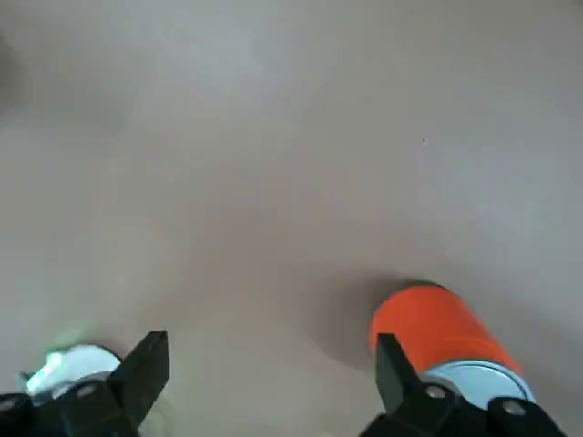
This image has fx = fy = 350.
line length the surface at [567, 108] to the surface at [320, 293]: 18.7 inches
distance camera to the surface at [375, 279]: 23.8 inches
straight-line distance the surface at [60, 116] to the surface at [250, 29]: 13.4 inches
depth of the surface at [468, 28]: 19.9 inches
